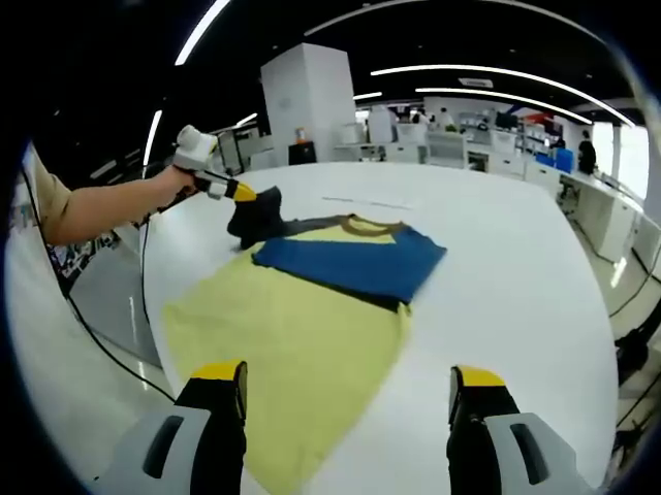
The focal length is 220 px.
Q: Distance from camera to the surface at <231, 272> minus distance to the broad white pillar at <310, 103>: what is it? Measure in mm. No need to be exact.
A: -2108 mm
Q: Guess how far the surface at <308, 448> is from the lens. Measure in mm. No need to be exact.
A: 133 mm
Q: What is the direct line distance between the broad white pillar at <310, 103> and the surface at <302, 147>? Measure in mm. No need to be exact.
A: 736 mm
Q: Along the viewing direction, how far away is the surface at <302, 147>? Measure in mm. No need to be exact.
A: 2598 mm
